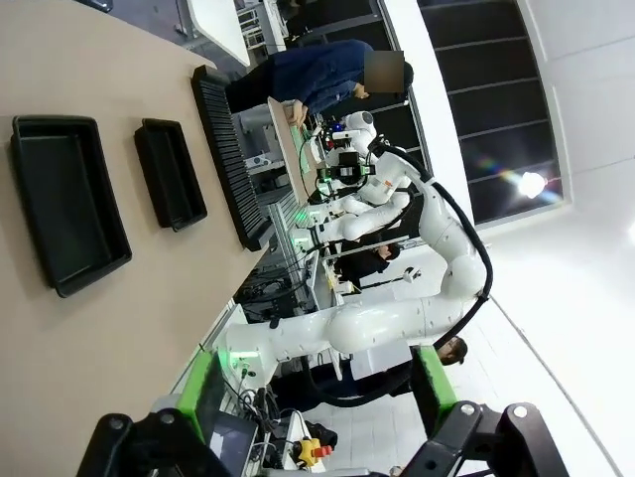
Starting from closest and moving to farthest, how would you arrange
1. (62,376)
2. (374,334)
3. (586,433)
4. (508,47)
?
(62,376), (374,334), (586,433), (508,47)

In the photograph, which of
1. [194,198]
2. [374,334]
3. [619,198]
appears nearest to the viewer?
[194,198]

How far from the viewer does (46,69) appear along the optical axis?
0.311 metres

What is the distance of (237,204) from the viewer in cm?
86.3

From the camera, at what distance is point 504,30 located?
434.4cm

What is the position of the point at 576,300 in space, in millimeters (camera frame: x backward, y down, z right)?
(-3222, 633, 2881)

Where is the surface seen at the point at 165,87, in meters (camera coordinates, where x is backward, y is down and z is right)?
(-0.638, -0.316, -0.311)

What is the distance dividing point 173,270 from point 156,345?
5.46 inches

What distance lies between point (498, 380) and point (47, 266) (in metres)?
3.529

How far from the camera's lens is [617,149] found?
3.308 meters

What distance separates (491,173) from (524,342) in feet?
9.496

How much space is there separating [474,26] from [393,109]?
6.356 feet

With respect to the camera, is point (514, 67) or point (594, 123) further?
point (514, 67)

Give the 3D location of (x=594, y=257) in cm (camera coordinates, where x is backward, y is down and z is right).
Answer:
(-362.7, 18.3, 355.3)

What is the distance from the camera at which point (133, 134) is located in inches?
19.96

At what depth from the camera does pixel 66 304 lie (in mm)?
313

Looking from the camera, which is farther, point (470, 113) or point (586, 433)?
point (470, 113)

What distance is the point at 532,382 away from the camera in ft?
8.839

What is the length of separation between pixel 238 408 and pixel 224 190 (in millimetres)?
581

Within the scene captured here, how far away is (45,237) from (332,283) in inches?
94.33

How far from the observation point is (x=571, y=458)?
1.846 meters

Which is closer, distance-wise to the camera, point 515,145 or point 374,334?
point 374,334

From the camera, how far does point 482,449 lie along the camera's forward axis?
7.9 centimetres
